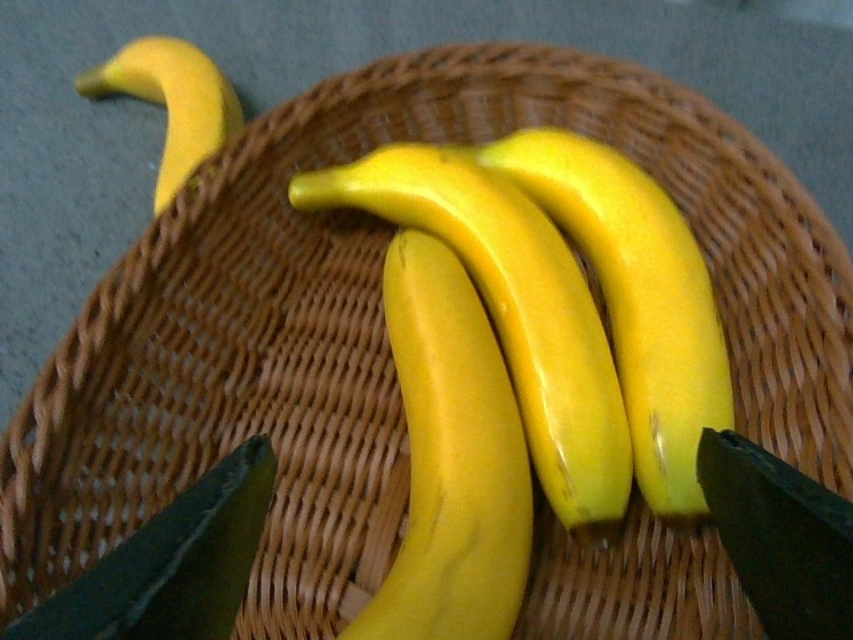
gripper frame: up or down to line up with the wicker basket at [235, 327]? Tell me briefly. Move down.
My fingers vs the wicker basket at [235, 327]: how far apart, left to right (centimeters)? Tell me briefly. Probably 9.0 centimeters left.
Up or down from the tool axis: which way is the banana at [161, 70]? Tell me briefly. You'd move up.
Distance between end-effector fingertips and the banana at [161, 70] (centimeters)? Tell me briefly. 31.1 centimeters.
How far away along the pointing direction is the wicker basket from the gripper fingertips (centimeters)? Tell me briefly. Roughly 11.9 centimeters.
